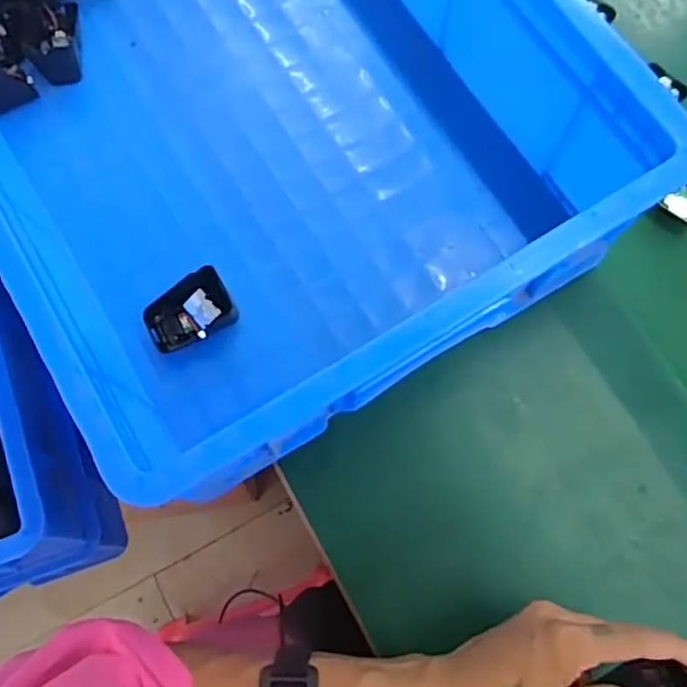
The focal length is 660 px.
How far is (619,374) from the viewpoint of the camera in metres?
0.512

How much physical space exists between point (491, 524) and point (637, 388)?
15.1 centimetres

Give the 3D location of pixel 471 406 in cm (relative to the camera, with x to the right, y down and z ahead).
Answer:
(10.0, 5.0, 51.8)

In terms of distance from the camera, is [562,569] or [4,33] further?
[4,33]

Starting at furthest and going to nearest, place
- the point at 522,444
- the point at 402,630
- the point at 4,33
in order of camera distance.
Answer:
1. the point at 4,33
2. the point at 522,444
3. the point at 402,630

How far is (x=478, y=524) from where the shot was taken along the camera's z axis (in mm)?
489

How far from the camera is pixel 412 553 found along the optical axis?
1.586 ft

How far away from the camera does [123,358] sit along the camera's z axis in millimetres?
495

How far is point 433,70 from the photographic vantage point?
57.6 centimetres

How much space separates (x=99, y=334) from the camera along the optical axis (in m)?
0.495

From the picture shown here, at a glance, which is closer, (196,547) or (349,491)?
(349,491)

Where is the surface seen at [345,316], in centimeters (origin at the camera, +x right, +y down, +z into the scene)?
(0.1, -2.1, 51.3)

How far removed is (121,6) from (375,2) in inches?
9.02

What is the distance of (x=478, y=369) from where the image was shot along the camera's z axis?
525 mm

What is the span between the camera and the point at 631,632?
371 mm

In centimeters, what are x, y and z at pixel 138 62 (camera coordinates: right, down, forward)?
(-18.3, -24.8, 58.6)

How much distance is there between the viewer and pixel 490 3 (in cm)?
48.5

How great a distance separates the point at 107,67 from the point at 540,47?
366mm

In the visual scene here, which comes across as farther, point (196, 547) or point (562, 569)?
point (196, 547)

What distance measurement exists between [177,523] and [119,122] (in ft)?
2.587

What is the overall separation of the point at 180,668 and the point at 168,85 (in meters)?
0.470

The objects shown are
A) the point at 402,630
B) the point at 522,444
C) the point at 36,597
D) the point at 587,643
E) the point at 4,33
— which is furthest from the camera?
the point at 36,597

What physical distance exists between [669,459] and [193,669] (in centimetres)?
37.1
